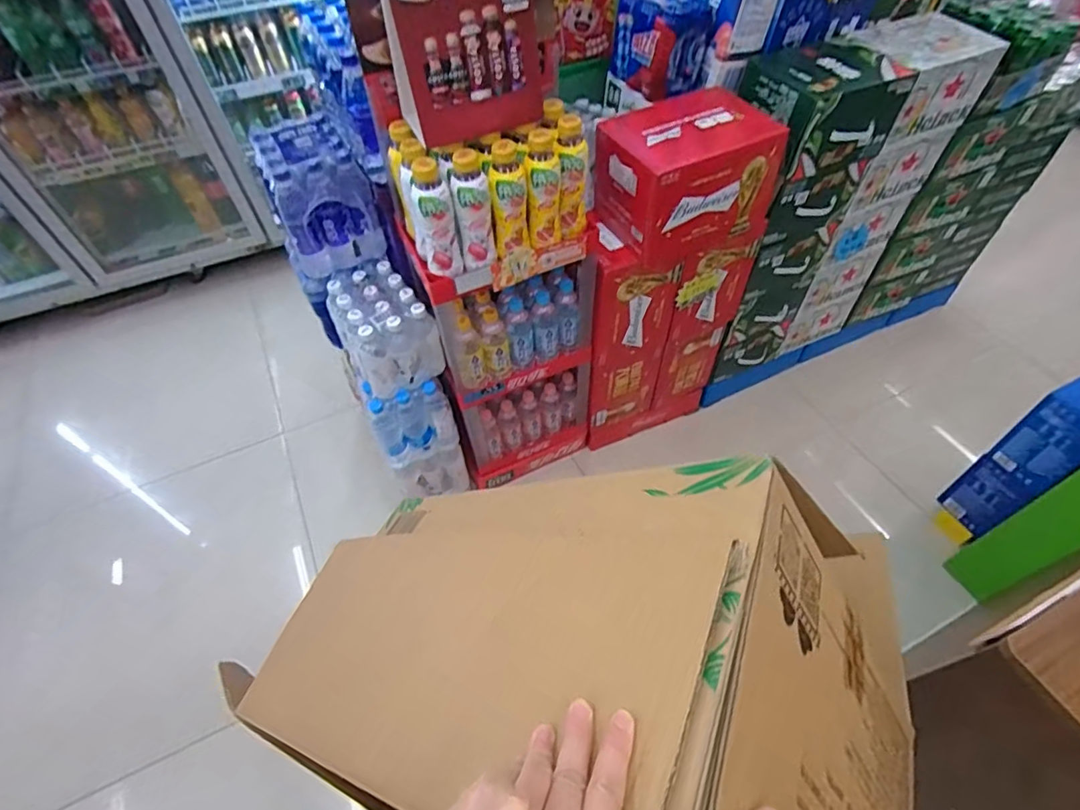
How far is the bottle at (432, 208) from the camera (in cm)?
92.0
